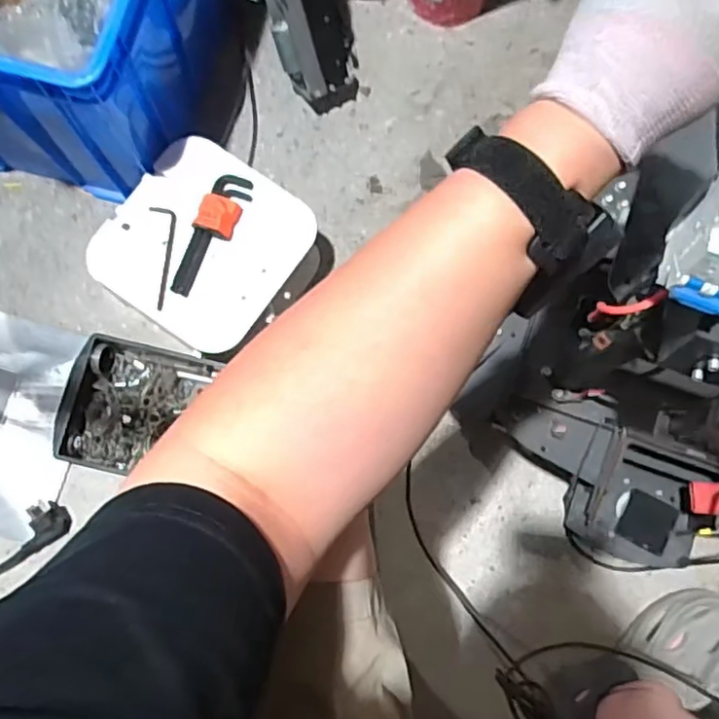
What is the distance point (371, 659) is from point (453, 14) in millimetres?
950

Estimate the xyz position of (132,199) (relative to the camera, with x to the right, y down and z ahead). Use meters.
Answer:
(-0.304, -0.213, 0.853)

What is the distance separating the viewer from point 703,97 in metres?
0.279

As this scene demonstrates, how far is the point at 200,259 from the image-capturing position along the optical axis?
0.827 meters

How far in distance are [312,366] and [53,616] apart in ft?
0.448

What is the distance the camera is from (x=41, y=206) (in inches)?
38.16

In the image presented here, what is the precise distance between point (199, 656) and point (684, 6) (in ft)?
1.022

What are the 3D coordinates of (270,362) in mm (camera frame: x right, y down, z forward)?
(-40, 2, 284)

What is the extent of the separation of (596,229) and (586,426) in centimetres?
44.6

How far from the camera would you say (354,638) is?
0.366m

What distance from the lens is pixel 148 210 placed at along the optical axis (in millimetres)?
841

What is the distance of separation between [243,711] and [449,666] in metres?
0.679

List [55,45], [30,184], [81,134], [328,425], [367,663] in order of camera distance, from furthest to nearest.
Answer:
[30,184]
[81,134]
[55,45]
[367,663]
[328,425]

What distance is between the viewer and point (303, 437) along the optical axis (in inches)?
10.34

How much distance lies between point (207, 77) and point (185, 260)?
1.089 feet

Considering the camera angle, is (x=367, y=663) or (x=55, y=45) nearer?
(x=367, y=663)

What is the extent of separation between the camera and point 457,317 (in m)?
0.285

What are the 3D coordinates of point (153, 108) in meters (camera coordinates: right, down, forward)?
(-0.268, -0.324, 0.831)

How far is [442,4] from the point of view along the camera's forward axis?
97.4 cm

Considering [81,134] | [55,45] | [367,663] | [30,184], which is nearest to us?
[367,663]

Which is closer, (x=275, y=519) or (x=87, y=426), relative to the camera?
(x=275, y=519)

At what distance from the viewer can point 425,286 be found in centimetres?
27.8

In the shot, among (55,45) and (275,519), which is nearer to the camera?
(275,519)
